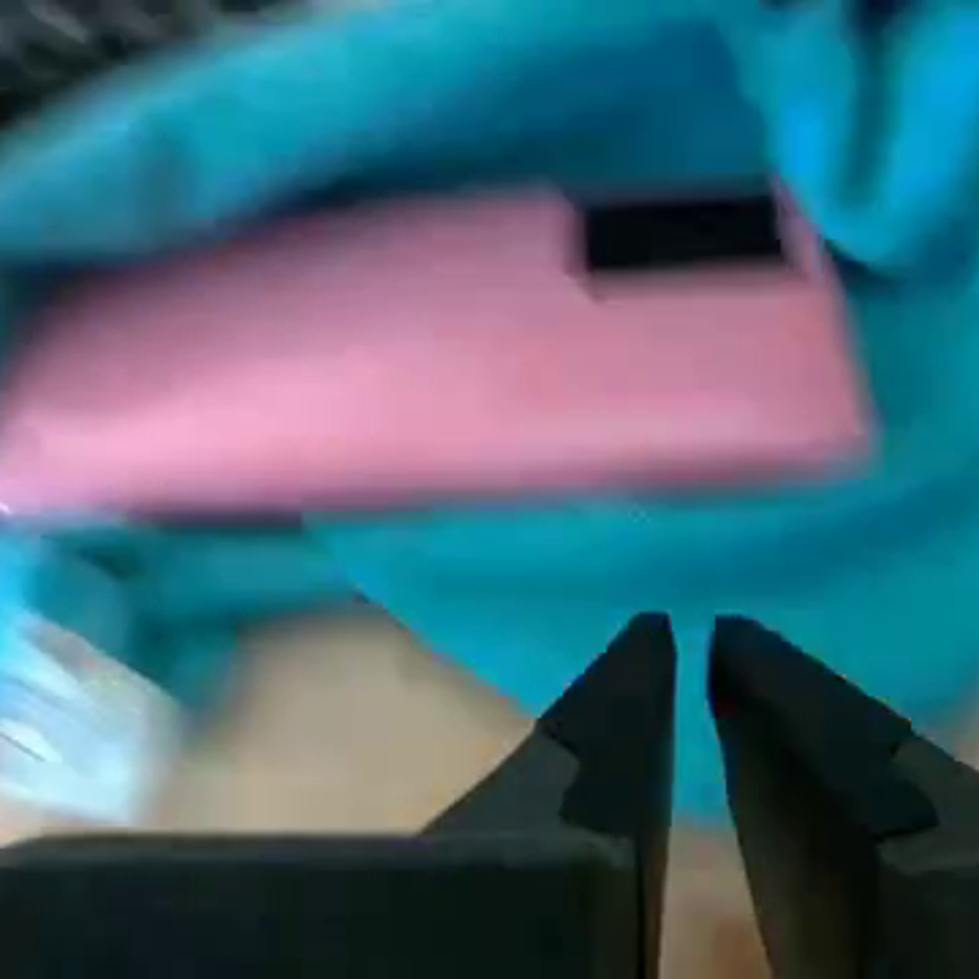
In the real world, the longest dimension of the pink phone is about 0.16 meters.
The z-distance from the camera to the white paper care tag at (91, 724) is 0.15 meters.
